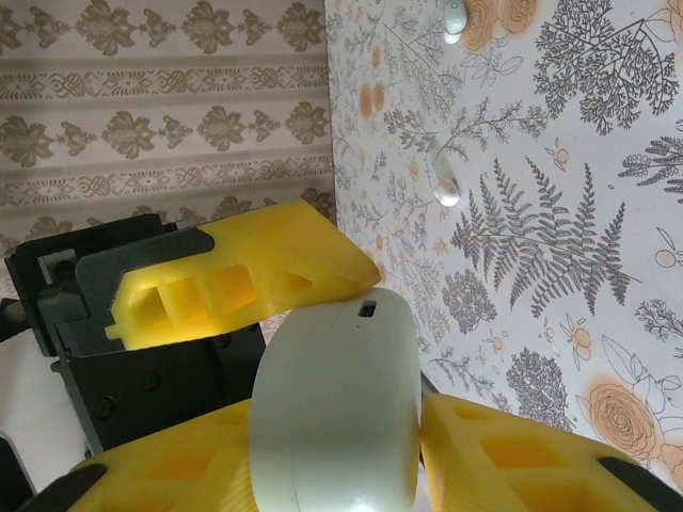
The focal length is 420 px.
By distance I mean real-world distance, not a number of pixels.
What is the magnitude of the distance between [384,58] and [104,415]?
1.297ft

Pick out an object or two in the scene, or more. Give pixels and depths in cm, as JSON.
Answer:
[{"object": "table", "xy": [555, 320], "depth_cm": 24.6}]

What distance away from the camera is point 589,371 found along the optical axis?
22.7cm

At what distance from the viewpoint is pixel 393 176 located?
0.435 meters

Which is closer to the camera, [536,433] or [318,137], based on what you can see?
[536,433]

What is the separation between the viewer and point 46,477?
0.114 metres

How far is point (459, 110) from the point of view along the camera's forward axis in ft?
1.004

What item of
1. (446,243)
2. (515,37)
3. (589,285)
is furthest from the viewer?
(446,243)

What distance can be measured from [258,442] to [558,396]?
9.45 inches

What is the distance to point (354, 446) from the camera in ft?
0.225

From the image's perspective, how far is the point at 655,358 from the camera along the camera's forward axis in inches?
7.44

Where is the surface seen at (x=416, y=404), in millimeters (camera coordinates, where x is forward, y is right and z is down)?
(83, 14, 30)

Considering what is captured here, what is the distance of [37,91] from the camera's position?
0.564 meters

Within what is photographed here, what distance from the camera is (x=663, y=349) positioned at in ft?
0.607

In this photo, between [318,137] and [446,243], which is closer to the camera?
[446,243]

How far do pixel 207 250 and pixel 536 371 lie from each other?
0.807ft

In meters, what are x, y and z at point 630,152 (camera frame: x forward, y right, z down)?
(0.186, 0.129, -0.047)

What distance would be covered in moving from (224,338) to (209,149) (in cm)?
56.8
